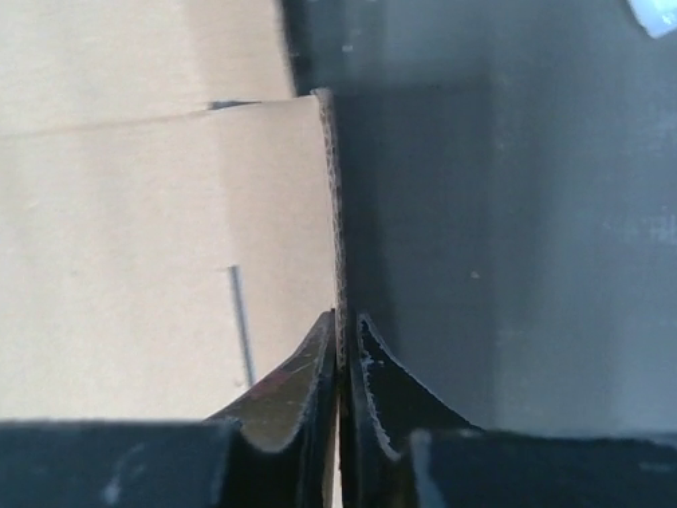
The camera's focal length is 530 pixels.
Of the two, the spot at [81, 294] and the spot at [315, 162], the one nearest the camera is the spot at [315, 162].
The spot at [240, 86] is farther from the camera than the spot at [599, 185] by 0.042 m.
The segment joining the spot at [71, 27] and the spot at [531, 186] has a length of 0.191 m.
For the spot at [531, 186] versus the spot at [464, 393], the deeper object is the spot at [464, 393].
